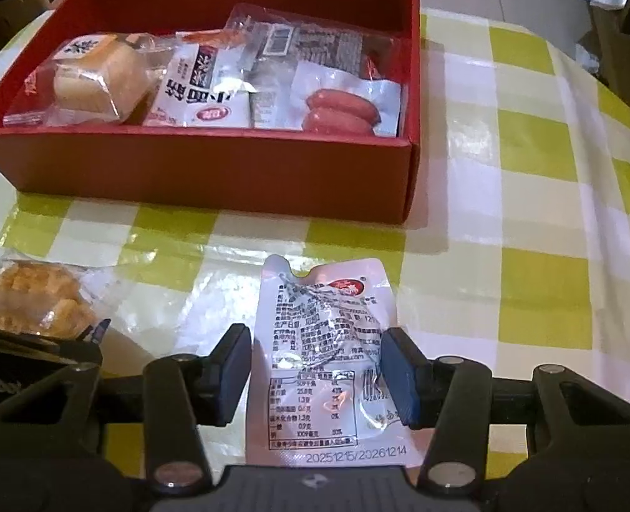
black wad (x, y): no black wad in this image
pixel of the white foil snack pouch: 326,357
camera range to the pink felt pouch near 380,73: not found
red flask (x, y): red flask not found
